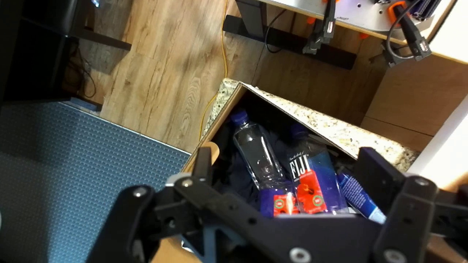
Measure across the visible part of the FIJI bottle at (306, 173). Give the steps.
Physical size ≈ 6.9 cm
Edges: (293, 178), (331, 164)
Size in pixels = √((331 - 293)² + (178 - 164)²) = 40 px
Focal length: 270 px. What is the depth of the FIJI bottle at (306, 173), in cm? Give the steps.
Distance = focal length · physical size / size in pixels = 270 · 6.9 / 40 = 46.6 cm
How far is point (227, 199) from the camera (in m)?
0.097
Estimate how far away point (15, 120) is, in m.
1.641
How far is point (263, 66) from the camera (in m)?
1.436
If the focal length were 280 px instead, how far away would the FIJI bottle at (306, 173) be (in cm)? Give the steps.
Distance = focal length · physical size / size in pixels = 280 · 6.9 / 40 = 48.3 cm
